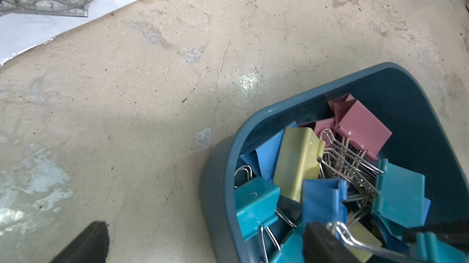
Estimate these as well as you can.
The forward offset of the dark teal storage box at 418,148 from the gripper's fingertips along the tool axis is one hundred twenty-four millimetres.
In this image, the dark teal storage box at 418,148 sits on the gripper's right.
